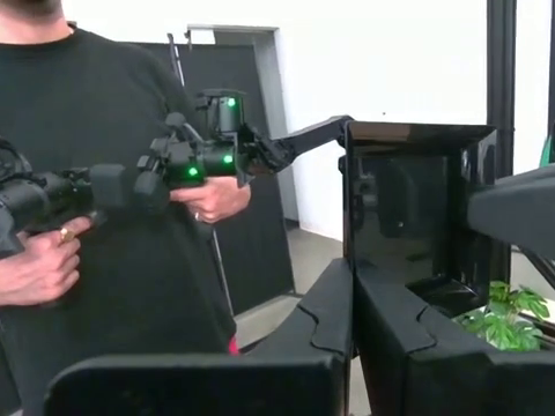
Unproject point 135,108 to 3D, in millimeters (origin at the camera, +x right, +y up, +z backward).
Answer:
(-243, 174, -678)

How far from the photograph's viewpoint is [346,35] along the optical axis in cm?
333.5

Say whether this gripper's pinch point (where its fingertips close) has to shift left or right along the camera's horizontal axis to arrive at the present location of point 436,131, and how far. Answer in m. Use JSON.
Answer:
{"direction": "right", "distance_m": 0.028}

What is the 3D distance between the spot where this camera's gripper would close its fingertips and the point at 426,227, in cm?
3.9

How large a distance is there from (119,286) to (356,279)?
0.665m

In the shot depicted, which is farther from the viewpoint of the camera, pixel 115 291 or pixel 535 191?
pixel 115 291

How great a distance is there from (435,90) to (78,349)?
116.26 inches

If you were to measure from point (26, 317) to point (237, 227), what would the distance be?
1.980 meters

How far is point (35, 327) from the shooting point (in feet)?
2.127

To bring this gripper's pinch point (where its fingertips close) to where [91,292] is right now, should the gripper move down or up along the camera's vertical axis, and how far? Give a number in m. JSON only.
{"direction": "down", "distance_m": 0.123}

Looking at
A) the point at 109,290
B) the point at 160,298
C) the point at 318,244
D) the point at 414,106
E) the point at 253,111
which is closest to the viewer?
the point at 109,290

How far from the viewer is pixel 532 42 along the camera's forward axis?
9.513ft

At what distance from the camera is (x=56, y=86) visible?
61.8cm

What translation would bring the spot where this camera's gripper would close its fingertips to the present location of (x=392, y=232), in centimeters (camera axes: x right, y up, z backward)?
(1.8, 1.0, -2.1)

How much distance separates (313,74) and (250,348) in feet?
8.703

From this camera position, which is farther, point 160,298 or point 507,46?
point 160,298

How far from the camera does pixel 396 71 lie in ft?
10.046

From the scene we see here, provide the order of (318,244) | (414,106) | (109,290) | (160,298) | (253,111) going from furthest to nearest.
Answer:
1. (318,244)
2. (414,106)
3. (253,111)
4. (160,298)
5. (109,290)

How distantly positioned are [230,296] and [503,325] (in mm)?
2208

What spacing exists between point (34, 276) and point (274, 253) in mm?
2365

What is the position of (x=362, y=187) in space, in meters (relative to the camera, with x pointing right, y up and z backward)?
(0.029, 0.007, -0.125)

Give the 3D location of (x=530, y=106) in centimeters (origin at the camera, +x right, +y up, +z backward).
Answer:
(213.9, 86.0, -293.6)

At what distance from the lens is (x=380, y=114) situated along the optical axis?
3.250 metres

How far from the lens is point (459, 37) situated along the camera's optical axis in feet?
8.671

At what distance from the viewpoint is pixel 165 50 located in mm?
2345

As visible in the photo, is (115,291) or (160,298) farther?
(160,298)

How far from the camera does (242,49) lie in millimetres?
2621
